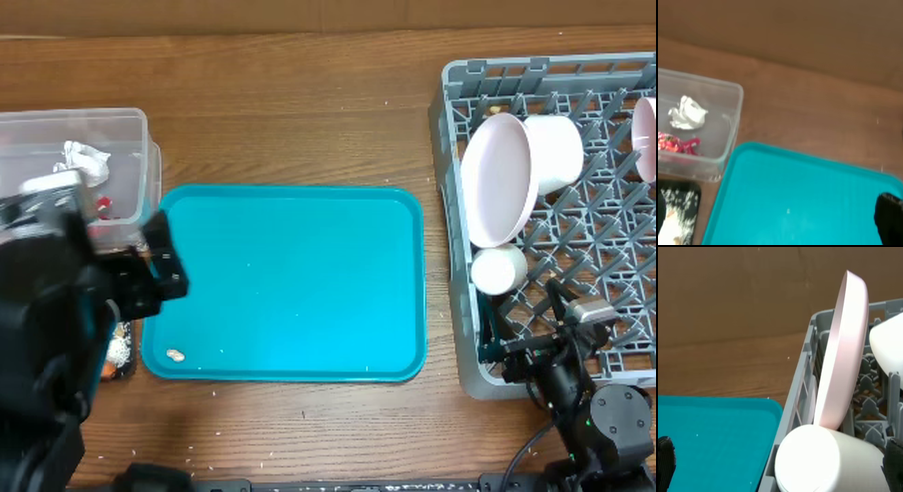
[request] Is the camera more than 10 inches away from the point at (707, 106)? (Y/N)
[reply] Y.
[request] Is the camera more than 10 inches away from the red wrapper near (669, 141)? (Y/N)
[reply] Y.
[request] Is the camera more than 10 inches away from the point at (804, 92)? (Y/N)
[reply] Y.
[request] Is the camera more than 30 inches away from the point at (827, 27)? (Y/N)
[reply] N.
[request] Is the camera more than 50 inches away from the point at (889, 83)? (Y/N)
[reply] N.
